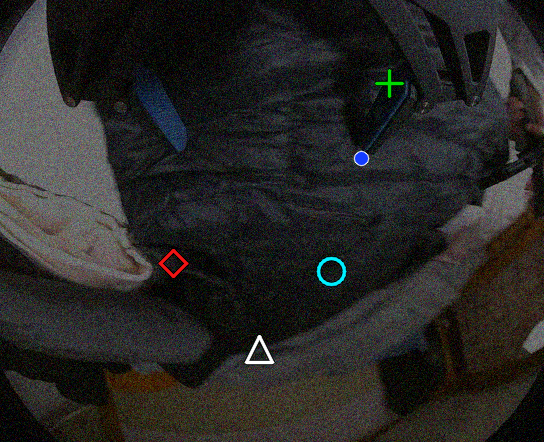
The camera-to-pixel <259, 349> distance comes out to 0.585 m.
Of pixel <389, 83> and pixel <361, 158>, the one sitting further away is pixel <361, 158>.
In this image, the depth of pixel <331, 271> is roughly 0.276 m.
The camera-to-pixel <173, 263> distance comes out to 0.183 m.
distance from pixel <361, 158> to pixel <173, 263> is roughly 0.195 m
